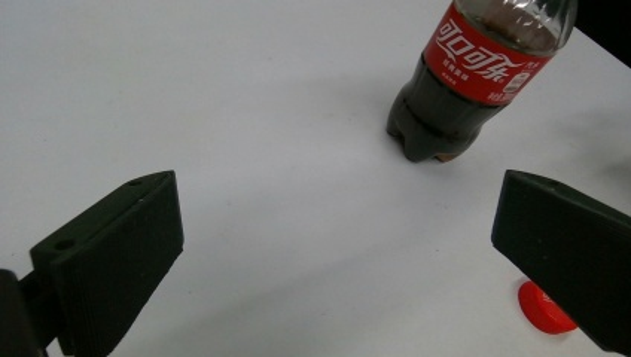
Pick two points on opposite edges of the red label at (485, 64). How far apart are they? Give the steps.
True span ≈ 5.7 cm
Edge pixels: (433, 37), (525, 86)
Span in pixels = √((525 - 433)² + (86 - 37)²) = 104 px
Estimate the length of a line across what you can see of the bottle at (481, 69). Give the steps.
True span ≈ 5.7 cm
Edge pixels: (438, 29), (512, 98)
Span in pixels = √((512 - 438)² + (98 - 29)²) = 101 px
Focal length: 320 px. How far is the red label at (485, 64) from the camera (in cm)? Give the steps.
Depth = focal length × true span / span in pixels = 320 × 5.7 / 104 = 17.5 cm
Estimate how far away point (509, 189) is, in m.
0.088
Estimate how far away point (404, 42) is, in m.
0.328
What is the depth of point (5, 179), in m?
0.160
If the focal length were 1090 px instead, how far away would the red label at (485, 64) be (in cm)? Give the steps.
Depth = focal length × true span / span in pixels = 1090 × 5.7 / 104 = 59.7 cm
